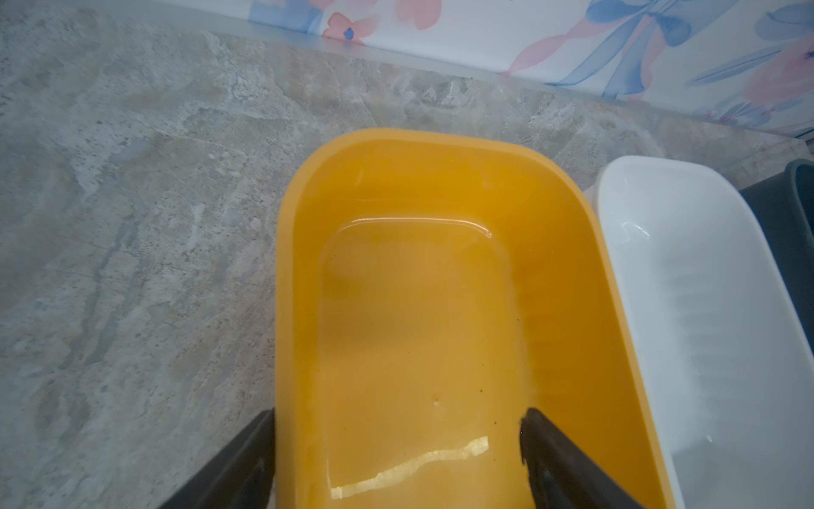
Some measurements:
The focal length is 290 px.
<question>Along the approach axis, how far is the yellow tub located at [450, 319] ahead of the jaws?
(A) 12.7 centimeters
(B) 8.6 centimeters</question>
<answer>B</answer>
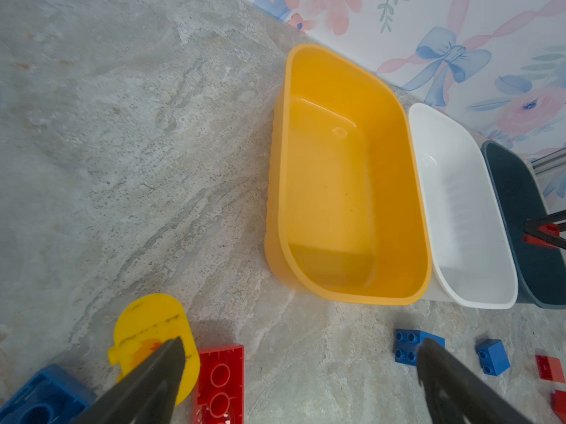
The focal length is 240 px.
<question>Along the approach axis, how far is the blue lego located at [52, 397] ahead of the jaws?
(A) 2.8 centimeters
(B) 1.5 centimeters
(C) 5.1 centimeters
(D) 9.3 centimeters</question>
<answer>B</answer>
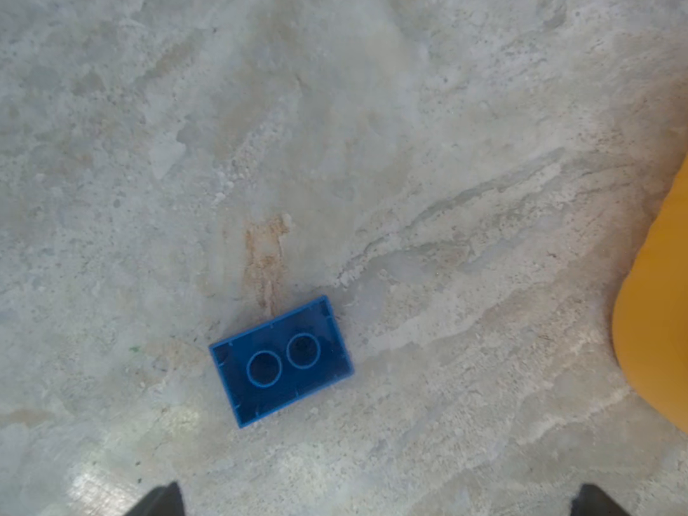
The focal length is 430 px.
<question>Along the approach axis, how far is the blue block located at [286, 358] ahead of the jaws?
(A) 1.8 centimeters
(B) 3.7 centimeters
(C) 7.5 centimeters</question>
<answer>C</answer>
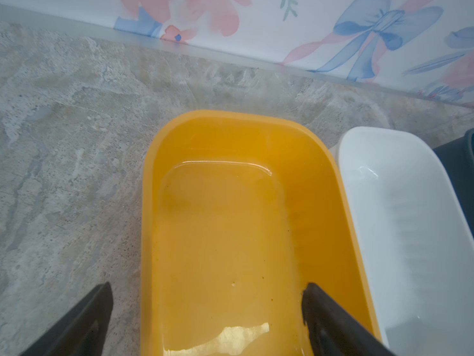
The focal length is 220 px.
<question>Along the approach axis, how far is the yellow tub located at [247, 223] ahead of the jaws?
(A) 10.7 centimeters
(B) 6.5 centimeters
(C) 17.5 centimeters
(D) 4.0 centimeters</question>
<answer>A</answer>
